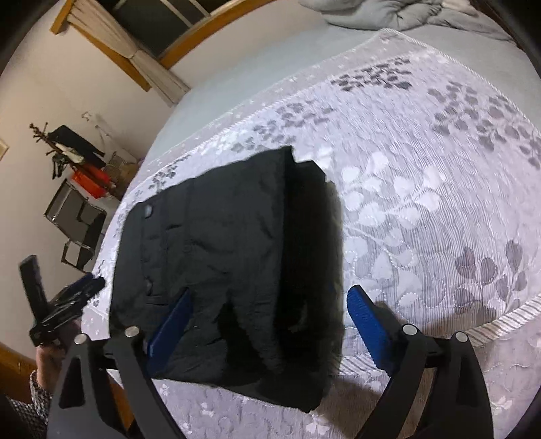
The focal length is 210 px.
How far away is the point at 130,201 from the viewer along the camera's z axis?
0.652m

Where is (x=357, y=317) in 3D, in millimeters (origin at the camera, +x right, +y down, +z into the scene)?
(48, 48, 99)

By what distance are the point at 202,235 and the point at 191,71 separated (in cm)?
211.2

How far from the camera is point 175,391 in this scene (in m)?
0.188

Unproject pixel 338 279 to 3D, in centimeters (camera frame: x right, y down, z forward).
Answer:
(5.7, 4.1, 16.3)

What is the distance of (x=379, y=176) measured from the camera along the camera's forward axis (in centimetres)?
17.9

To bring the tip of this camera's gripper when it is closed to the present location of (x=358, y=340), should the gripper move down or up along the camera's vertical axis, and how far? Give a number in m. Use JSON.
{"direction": "down", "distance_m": 0.049}

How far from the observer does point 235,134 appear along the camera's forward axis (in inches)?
16.78

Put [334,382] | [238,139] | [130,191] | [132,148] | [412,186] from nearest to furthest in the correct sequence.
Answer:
[334,382], [412,186], [238,139], [130,191], [132,148]

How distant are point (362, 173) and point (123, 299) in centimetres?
31.7

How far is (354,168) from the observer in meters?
0.201

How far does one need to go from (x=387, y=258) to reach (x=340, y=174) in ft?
0.340

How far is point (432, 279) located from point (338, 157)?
16.4cm

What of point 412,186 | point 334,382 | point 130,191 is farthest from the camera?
point 130,191

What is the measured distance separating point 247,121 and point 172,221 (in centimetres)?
36.1

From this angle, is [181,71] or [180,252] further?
[181,71]

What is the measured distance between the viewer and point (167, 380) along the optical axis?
203 mm

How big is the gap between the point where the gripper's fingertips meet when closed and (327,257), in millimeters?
60

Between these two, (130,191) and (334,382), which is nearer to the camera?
(334,382)

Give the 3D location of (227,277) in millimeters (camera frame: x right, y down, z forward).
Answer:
(-28, 31, 130)

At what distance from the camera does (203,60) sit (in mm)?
1365

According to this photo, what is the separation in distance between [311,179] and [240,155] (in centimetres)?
21.9

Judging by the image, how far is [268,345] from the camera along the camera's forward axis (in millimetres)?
106

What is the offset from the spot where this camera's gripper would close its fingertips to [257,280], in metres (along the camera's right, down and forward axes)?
(-0.008, -0.007, -0.011)

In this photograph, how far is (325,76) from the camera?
1.202 ft

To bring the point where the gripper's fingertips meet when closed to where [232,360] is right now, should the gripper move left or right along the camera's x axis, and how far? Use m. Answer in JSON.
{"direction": "left", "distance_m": 0.026}

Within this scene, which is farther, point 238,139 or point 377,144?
point 238,139
